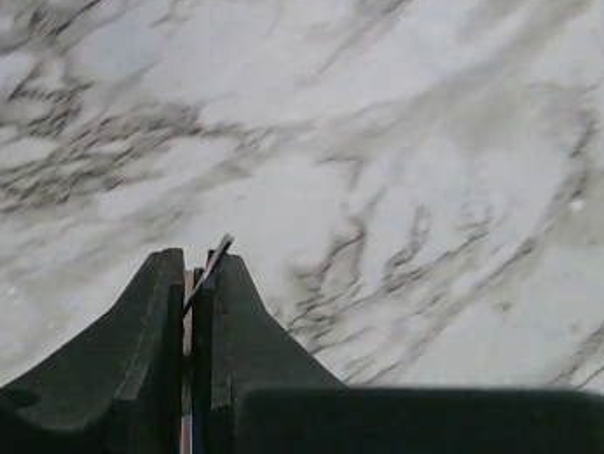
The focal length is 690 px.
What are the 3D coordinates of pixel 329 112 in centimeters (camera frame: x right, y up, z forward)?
(0.9, 3.9, 23.1)

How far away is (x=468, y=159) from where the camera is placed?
0.863 ft

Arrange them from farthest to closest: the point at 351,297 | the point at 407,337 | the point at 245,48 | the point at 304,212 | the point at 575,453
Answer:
the point at 407,337 > the point at 351,297 > the point at 304,212 > the point at 245,48 > the point at 575,453

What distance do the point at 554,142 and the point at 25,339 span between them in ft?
0.688

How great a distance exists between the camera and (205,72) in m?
0.207

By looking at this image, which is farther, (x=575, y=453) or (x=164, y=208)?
(x=164, y=208)

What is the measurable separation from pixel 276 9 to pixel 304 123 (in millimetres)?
39

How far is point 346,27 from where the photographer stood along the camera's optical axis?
220 mm

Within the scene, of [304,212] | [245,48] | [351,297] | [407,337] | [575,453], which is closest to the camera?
[575,453]

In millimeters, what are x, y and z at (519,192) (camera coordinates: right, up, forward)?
(85, 14, 280)

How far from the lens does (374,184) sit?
0.250 m

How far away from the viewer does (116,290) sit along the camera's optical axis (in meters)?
0.226

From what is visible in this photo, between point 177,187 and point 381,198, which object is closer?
point 177,187

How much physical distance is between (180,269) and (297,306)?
0.135 m

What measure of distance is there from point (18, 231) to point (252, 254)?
0.080m

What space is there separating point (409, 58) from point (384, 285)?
3.48 inches

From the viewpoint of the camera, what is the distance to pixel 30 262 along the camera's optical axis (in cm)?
21.0

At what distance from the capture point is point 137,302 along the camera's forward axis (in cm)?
10.8

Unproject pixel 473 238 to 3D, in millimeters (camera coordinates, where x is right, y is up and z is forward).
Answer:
(67, -4, 281)

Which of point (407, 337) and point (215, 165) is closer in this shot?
point (215, 165)

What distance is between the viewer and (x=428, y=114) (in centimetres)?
24.7

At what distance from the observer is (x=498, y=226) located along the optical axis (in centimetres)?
28.3

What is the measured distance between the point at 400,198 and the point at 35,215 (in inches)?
5.10
